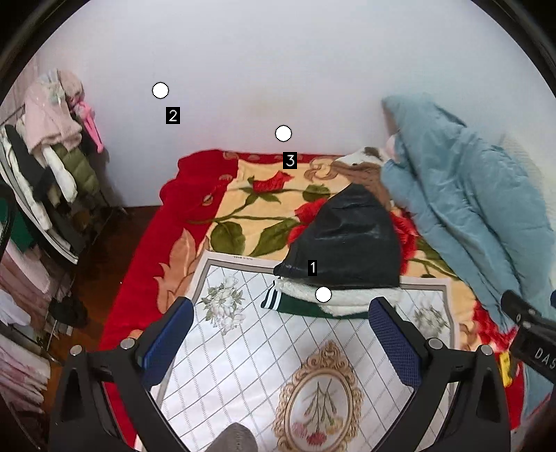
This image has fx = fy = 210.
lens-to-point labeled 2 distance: 75 centimeters
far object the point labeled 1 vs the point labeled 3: The point labeled 3
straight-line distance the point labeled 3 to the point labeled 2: 69 centimeters
